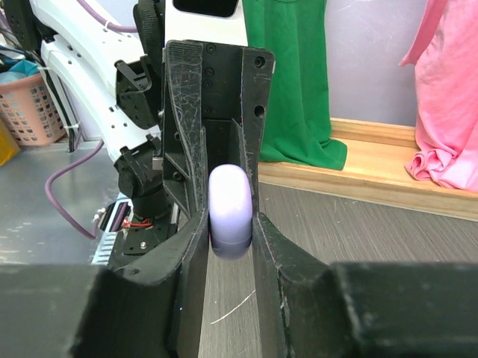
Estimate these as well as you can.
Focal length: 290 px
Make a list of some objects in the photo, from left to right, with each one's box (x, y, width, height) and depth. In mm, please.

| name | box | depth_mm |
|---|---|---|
| pink plastic basket | [0, 73, 66, 73] | 696 |
| teal cloth | [8, 60, 31, 17] | 681 |
| green cloth | [243, 0, 104, 170] | 618 |
| wooden tray | [259, 119, 219, 102] | 622 |
| pink cloth | [400, 0, 78, 192] | 537 |

